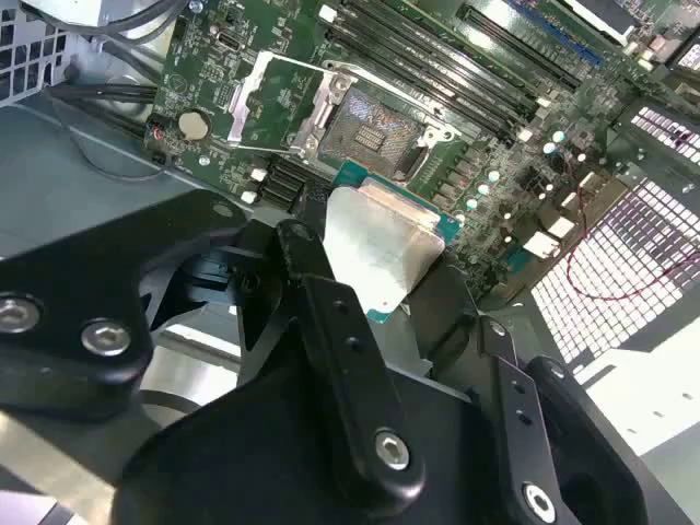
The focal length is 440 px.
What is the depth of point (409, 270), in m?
0.150
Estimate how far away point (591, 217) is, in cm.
30.8
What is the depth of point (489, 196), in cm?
33.2
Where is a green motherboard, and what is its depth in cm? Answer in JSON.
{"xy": [482, 104], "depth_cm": 29.0}
